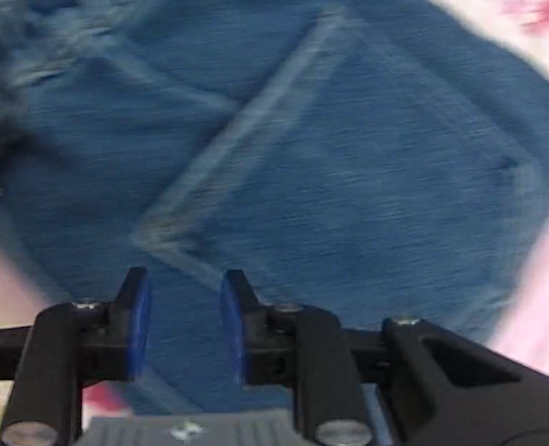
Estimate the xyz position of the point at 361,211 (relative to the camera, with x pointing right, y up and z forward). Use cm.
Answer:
(3.9, 0.5, 23.5)

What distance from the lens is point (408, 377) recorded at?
8.0cm

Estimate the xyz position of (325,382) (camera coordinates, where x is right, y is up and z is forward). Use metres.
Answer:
(0.008, -0.023, 0.074)

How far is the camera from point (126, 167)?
0.745ft

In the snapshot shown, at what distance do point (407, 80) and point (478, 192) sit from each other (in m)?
0.064

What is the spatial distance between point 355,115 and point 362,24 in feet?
0.150

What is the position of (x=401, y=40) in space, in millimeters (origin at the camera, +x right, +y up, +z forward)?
(63, 85, 240)

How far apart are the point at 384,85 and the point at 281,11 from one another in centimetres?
6.0

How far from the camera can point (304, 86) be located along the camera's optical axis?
23.4 cm

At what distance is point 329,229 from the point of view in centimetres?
23.4

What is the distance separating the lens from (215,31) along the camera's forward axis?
23.4 centimetres

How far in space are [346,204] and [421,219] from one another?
37 millimetres

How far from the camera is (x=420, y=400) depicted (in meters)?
0.073

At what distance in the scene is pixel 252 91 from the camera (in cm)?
23.2

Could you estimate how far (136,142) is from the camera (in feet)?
0.744

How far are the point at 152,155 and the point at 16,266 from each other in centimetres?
9.4

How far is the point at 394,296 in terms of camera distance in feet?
0.782
